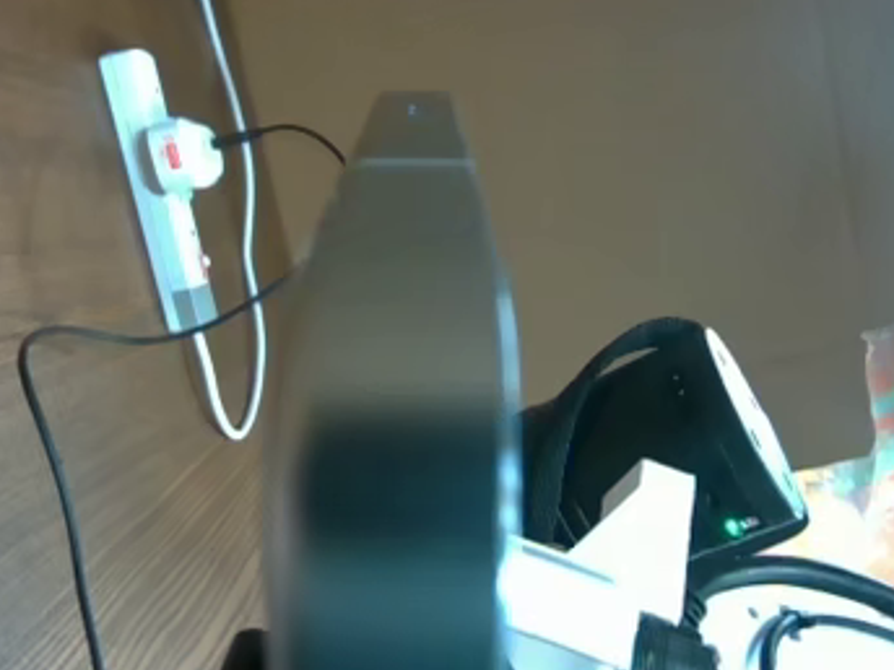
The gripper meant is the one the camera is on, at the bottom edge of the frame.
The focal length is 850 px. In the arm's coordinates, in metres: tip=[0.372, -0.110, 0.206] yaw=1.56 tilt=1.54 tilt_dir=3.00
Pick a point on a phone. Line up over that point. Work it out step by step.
Phone: pixel (404, 403)
Where the gripper would land: left of the image
Error right in the image ≈ -0.048 m (measured parallel to the ground, though from here the point appears right of the landing spot)
Error up in the image ≈ -0.020 m
Image right, in the arm's axes = (cos(yaw), sin(yaw)) = (cos(1.56), sin(1.56)) = (0.011, 1.000)
Image up, in the arm's axes = (-sin(yaw), cos(yaw)) = (-1.000, 0.011)
Move = error right × image right + error up × image up = -0.048 × (0.011, 1.000) + (-0.020) × (-1.000, 0.011) = (0.019, -0.048) m
Target = tip + move = (0.372, -0.110) + (0.019, -0.048) = (0.391, -0.158) m
Distance to move = √(0.019² + (-0.048)²) = 0.052 m
Already lined up (within 0.02 m)? 0.052 ≥ 0.02, so no
